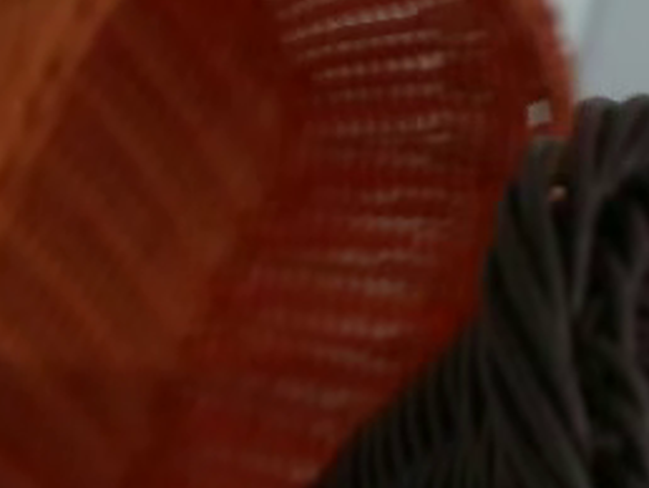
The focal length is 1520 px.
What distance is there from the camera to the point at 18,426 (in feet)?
1.287

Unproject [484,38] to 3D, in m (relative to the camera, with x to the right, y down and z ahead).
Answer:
(0.050, -0.065, 0.482)

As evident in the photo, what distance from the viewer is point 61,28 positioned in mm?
296

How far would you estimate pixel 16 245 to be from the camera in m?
0.391

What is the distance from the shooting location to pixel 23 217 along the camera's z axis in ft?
1.290

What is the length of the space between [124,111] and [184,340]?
0.241 feet

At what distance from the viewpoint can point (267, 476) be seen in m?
0.446

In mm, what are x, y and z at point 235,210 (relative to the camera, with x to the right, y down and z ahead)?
(-28, -11, 476)

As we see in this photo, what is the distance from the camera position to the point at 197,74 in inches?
18.03

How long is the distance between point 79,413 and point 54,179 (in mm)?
64

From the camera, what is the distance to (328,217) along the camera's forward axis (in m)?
0.490

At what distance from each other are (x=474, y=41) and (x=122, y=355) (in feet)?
0.497

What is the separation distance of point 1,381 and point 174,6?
128 mm

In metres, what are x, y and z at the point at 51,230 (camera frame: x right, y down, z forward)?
(-0.073, -0.004, 0.403)

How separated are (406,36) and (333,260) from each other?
2.96 inches

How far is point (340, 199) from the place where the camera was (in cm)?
49.2

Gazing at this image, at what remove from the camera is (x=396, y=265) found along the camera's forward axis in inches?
18.92

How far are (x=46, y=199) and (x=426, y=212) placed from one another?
0.447 feet
